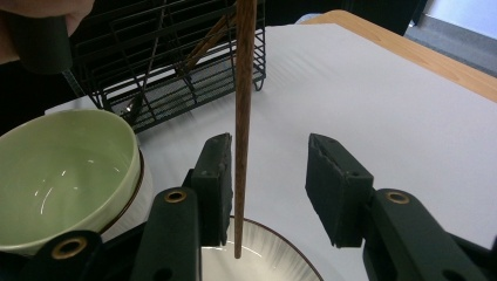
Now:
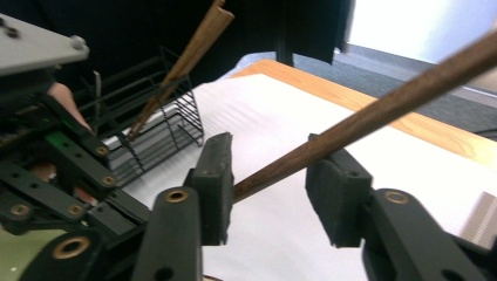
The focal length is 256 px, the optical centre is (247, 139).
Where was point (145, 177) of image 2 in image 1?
[195, 111]
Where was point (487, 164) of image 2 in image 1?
out of view
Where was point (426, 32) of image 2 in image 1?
out of view
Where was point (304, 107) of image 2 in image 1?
[383, 66]
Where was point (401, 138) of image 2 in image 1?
out of view
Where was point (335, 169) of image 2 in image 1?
on the gripper
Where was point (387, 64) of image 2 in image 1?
[470, 47]
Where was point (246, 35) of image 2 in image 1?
out of view
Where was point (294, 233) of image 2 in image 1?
hidden
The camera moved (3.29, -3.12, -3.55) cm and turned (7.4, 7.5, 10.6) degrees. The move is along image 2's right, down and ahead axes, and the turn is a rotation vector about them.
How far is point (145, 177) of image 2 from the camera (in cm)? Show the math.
Match in image 1: (195, 111)
Lens distortion: small
Without the rotation = (195, 111) rotated by (-7.4, -7.5, -10.6) degrees = (158, 157)
Shift in y = 157 - 177 = -20 px
Pixels from centre = 157 - 139 = 18 px
Depth = (focal length * move down - pixels from centre * move ahead) / shift = (256 * (-3.12) - 18 * (-3.55)) / (-20) = (-798.72 - (-63.9)) / (-20) = -734.82 / (-20) = 36.7 cm
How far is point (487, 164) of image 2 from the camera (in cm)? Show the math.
Match in image 1: out of view, so can't triangulate
Estimated depth ≈ 33.5 cm
